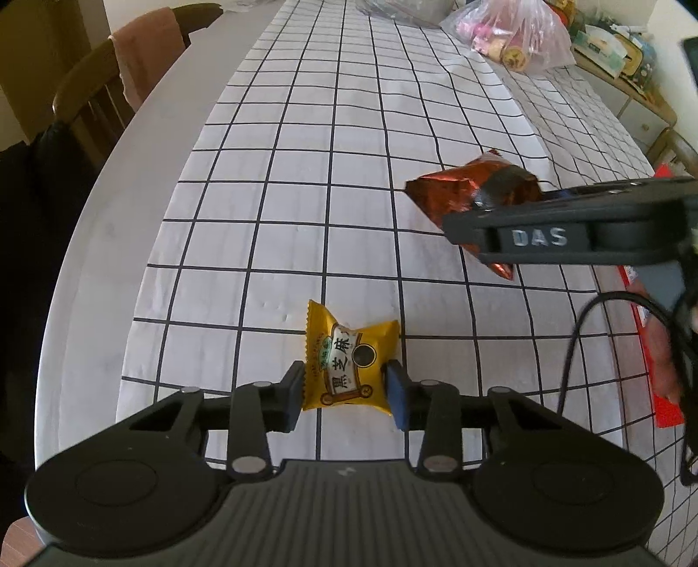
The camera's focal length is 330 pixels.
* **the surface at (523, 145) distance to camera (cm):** 29
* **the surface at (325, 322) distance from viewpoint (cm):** 16
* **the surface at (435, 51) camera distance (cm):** 39
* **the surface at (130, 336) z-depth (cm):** 17
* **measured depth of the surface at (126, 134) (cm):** 25
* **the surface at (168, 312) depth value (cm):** 18
